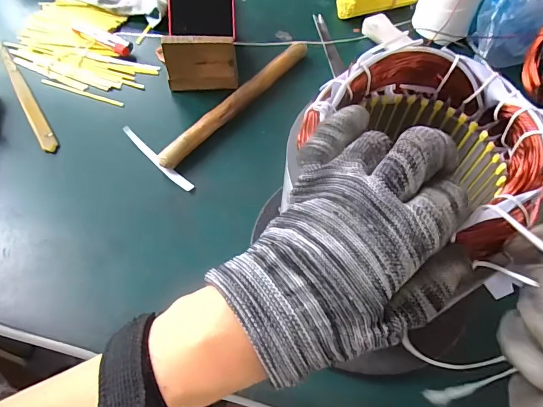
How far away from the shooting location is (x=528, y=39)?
489 millimetres

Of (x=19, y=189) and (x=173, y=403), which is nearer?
(x=173, y=403)

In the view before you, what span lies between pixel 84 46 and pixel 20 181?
21.2 centimetres

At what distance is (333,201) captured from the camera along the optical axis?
185 mm

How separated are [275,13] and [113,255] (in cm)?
41.9

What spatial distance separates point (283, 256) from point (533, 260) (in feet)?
0.380

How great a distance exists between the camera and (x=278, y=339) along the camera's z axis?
16.4 centimetres

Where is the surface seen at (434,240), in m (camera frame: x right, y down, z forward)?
(0.070, 0.016, 0.175)

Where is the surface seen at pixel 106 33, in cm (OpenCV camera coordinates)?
(-21.9, -22.6, 52.5)

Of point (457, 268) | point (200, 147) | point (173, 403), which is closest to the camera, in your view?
point (173, 403)

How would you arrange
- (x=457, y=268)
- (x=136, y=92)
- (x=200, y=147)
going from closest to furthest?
(x=457, y=268)
(x=200, y=147)
(x=136, y=92)

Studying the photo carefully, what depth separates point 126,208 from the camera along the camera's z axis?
39.4 cm

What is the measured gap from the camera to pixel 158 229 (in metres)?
0.384

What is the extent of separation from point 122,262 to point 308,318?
24.9 cm

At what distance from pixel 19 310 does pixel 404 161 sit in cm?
34.1

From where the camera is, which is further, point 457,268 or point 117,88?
point 117,88

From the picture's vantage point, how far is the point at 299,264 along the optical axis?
0.573 ft

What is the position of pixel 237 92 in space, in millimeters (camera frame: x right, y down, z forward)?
(-39, -128, 460)

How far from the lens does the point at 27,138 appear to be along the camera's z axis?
439mm

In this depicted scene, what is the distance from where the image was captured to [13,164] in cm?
41.8

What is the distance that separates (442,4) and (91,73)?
45.5cm

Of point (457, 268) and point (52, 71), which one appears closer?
point (457, 268)

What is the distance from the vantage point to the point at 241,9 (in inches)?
22.77
